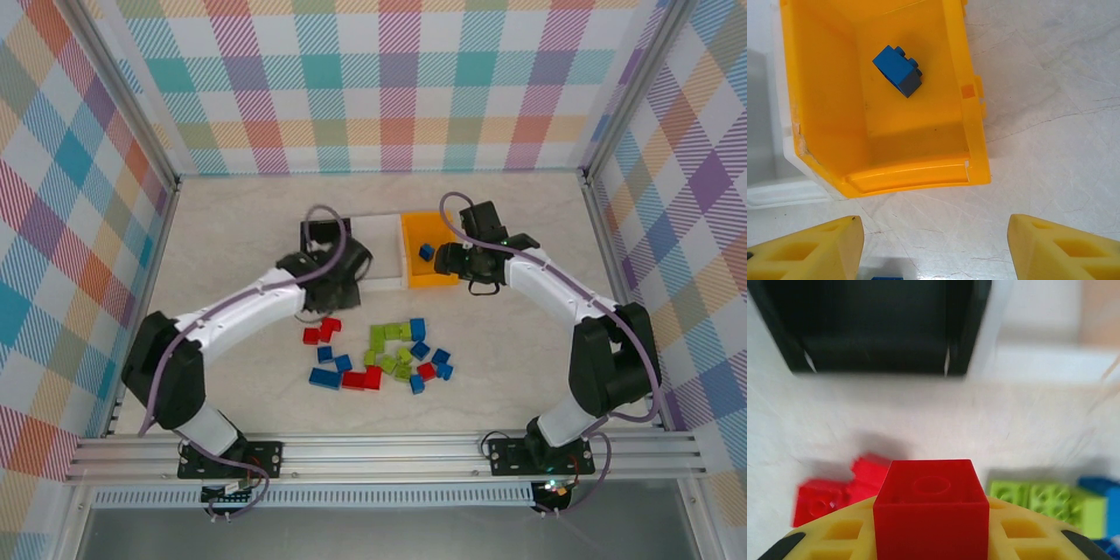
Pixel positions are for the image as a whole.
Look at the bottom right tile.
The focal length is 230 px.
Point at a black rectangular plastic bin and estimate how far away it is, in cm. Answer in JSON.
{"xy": [876, 350], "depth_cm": 14.5}
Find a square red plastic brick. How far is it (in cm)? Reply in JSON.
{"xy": [931, 510], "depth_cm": 5.6}
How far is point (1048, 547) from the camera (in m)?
0.055
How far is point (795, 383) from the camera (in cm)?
18.2
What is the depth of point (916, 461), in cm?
8.5
